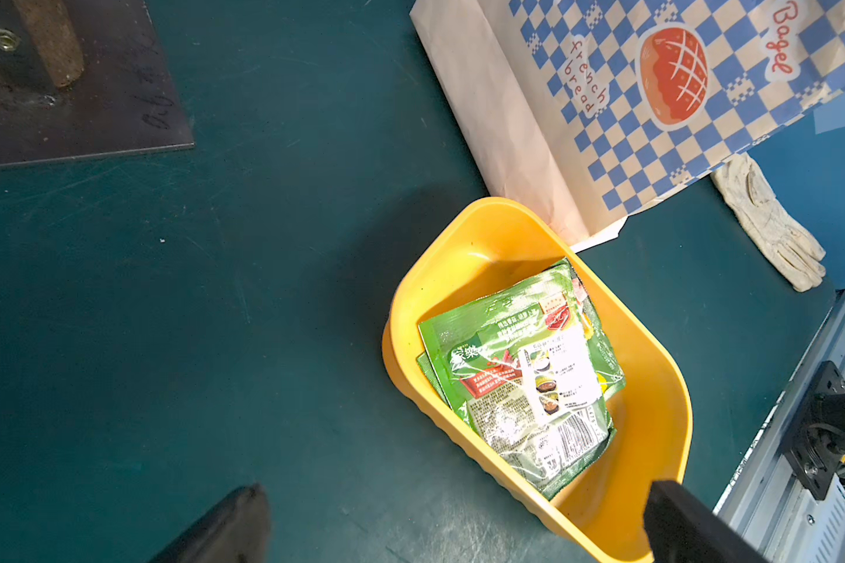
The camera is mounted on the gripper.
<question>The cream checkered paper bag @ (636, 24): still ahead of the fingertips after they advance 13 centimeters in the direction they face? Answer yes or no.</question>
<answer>Yes.</answer>
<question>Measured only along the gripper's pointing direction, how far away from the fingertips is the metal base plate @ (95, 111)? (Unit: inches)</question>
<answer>7.8 inches.</answer>
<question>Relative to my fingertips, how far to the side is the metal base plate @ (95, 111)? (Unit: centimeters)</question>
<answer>Left: 23.3 centimeters.</answer>
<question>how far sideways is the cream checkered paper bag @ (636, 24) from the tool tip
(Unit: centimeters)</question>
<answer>Right: 11.0 centimeters.</answer>
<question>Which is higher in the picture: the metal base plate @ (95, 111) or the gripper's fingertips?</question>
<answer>The metal base plate @ (95, 111).</answer>
